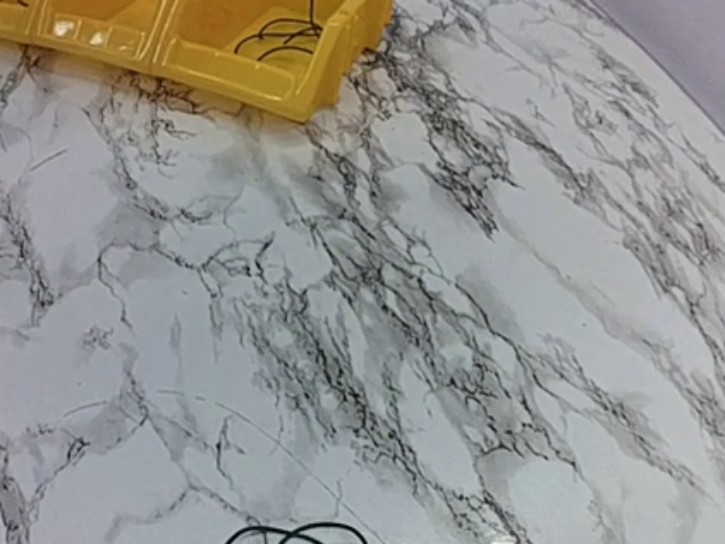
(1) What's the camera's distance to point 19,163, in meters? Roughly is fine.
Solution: 0.35
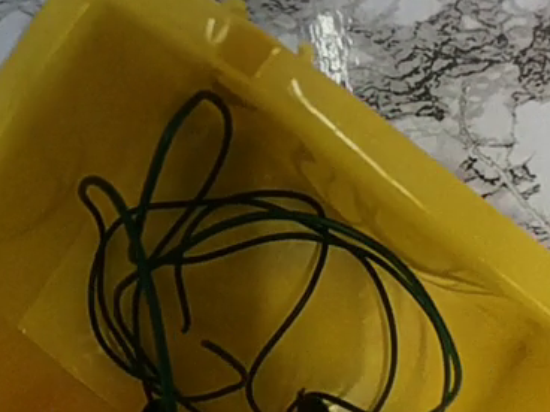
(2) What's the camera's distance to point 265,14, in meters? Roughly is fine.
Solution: 0.15
